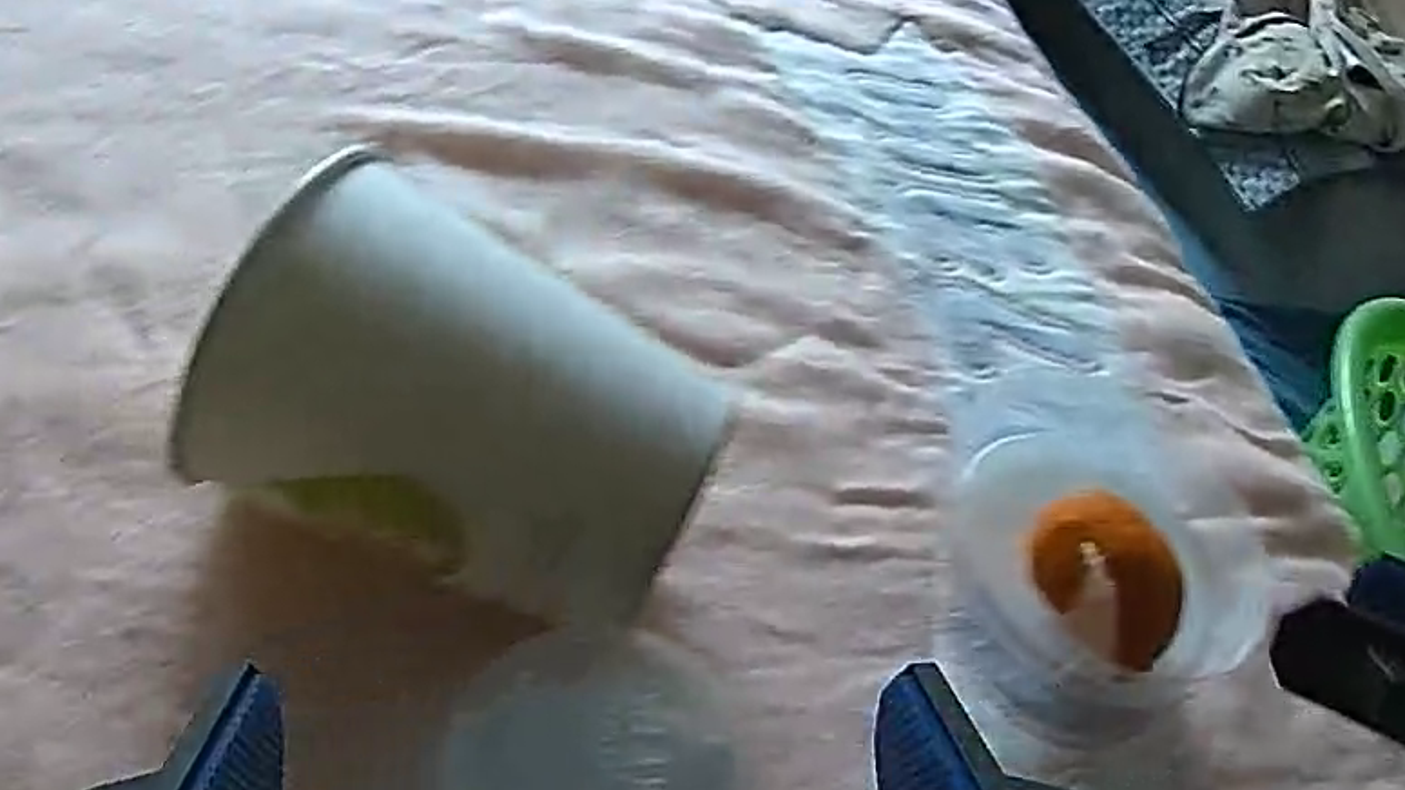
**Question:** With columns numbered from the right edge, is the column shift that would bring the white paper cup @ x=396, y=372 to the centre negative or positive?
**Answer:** negative

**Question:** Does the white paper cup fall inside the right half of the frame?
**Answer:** no

